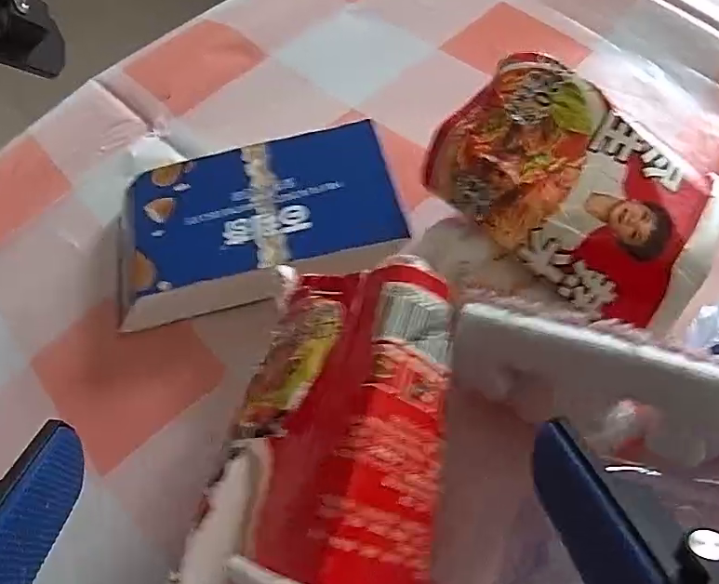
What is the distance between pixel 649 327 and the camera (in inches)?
5.30

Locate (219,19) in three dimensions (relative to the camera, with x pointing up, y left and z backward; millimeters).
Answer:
(145, 72, -274)

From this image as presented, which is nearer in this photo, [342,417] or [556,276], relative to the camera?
[342,417]

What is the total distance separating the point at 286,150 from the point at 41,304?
11.0 cm

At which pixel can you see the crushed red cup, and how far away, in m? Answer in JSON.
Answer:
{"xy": [349, 455], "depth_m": 0.115}

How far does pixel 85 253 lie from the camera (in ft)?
0.672

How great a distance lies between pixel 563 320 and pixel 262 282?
94mm

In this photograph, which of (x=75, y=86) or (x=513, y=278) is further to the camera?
(x=75, y=86)

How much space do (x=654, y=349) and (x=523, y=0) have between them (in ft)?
0.730

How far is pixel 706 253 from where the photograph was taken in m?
0.131

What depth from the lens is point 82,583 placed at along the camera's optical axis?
0.145 metres

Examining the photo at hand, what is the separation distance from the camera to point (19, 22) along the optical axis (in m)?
0.110

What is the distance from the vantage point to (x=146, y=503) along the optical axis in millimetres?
158

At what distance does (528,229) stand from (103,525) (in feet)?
0.501

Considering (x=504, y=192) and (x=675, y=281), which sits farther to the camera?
(x=504, y=192)

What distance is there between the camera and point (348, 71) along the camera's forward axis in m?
0.246

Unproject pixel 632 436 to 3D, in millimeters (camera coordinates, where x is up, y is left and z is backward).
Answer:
(-38, -72, -136)

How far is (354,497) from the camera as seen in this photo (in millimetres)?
111
